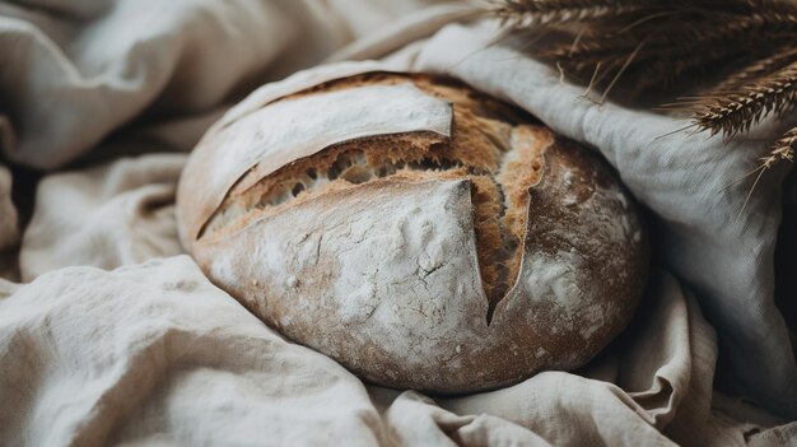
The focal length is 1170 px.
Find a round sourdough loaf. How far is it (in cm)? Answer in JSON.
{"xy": [414, 229], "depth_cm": 54.9}
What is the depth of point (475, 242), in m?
0.548
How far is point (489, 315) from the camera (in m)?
0.547
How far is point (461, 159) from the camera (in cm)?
58.8
